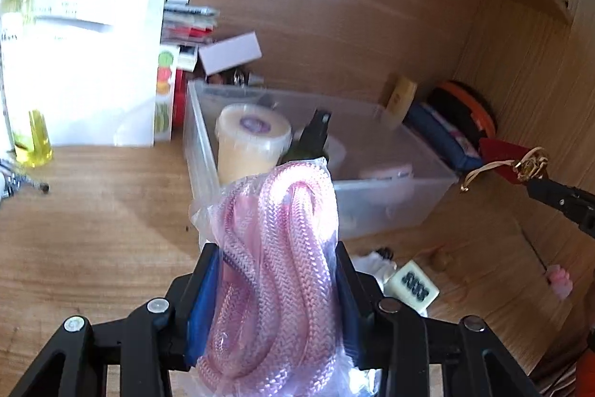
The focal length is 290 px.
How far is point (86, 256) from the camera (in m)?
0.184
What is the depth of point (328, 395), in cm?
8.9
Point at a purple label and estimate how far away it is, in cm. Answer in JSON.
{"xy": [256, 125], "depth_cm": 25.7}
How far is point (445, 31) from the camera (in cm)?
44.8
